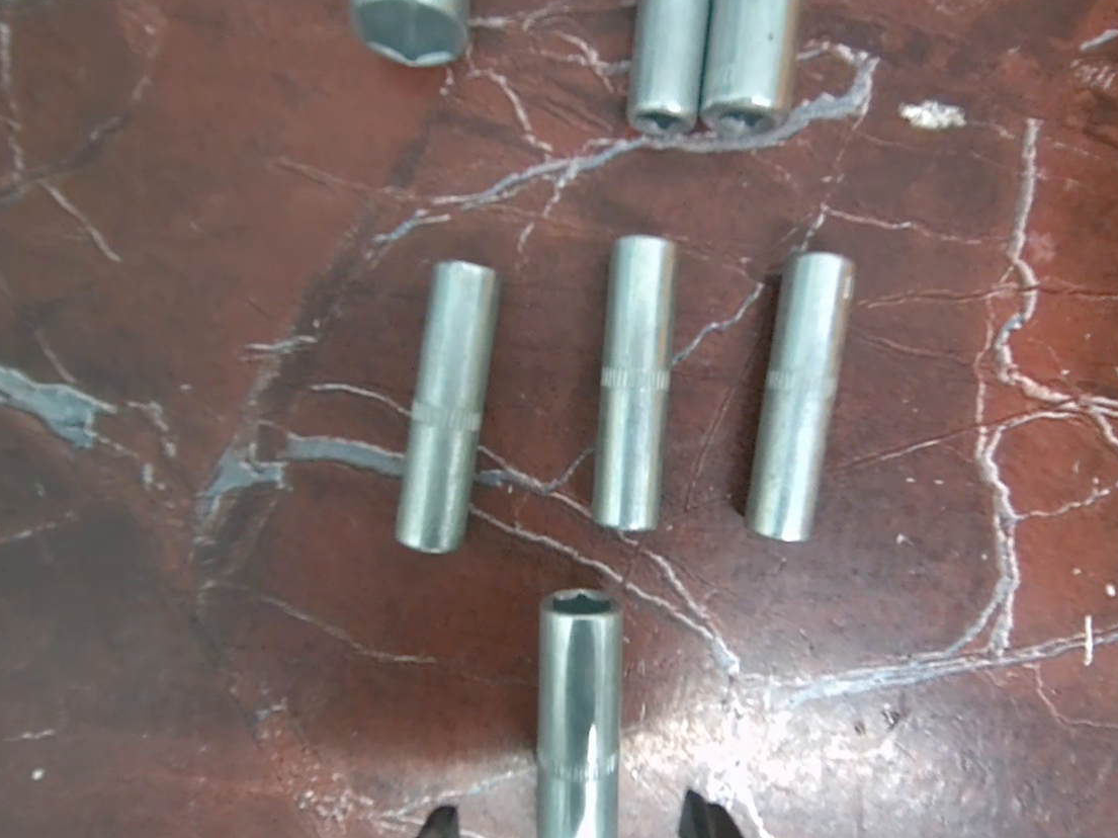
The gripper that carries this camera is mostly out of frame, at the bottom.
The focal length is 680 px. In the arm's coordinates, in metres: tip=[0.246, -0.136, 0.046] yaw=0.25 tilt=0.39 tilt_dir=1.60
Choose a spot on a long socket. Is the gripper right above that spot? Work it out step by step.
Long socket: pixel (579, 746)
Where the gripper would land: (564, 749)
Offset right in the image ≈ 0.002 m
Offset up in the image ≈ 0.000 m
Image right, in the arm's axes = (cos(yaw), sin(yaw)) = (cos(0.25), sin(0.25)) = (0.969, 0.247)
Image up, in the arm's axes = (-sin(yaw), cos(yaw)) = (-0.247, 0.969)
Move = offset right * image right + offset up * image up = 0.002 * (0.969, 0.247) + 0.000 * (-0.247, 0.969) = (0.002, 0.000) m
New position = tip + move = (0.246, -0.136) + (0.002, 0.000) = (0.248, -0.136) m
Length of the move = sqrt(0.002^2 + 0.000^2) = 0.002 m
Lined up (within 0.02 m)? 0.002 < 0.02, so yes
